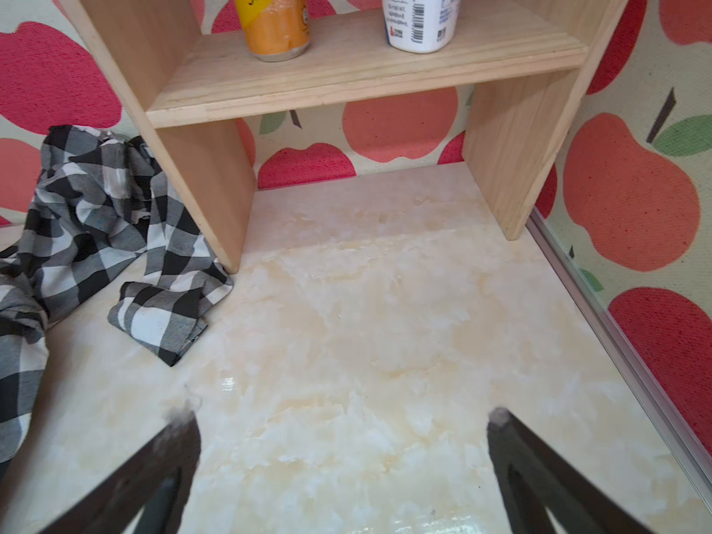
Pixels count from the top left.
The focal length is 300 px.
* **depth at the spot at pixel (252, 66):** 29.6 centimeters.
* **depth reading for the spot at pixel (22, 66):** 37.8 centimeters.
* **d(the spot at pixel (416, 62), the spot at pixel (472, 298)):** 25.1 centimeters.
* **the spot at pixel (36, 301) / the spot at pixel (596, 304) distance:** 71.8 centimeters.
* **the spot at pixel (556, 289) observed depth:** 38.4 centimeters.
